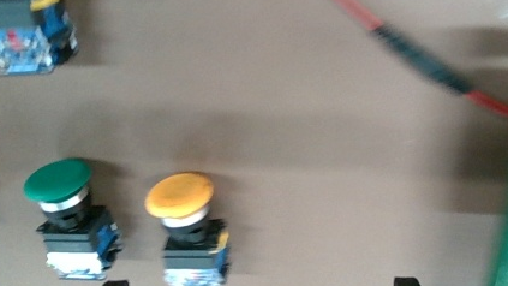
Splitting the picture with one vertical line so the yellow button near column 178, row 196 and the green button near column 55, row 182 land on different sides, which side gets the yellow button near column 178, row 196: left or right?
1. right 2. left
1. right
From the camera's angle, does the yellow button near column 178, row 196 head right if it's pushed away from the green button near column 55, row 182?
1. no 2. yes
2. yes
